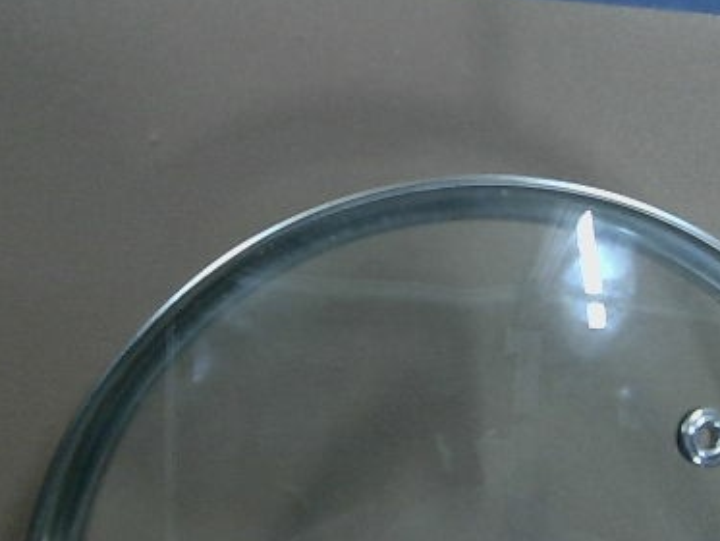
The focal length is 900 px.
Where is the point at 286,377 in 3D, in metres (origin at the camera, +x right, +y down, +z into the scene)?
(-0.017, 0.024, 0.209)

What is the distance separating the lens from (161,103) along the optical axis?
0.210 m

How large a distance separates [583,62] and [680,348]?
71mm

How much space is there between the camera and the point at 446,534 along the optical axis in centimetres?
20.9

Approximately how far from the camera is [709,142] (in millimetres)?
208

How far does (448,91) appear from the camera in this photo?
20.9 centimetres

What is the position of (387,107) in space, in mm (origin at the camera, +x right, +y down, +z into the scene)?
(6, -38, 209)

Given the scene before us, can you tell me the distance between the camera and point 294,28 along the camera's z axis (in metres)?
0.209

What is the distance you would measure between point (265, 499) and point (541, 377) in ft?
0.227

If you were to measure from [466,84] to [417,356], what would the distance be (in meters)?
0.065

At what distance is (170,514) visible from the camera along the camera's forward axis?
21.0 cm

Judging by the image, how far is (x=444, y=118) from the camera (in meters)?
0.209

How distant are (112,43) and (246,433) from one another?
9.4cm

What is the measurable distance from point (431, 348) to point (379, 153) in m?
0.047

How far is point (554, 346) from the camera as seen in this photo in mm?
206

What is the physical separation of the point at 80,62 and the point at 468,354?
0.111m

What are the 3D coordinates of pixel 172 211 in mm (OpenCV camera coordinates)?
(-43, -14, 211)

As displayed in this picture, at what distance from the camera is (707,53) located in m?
0.208
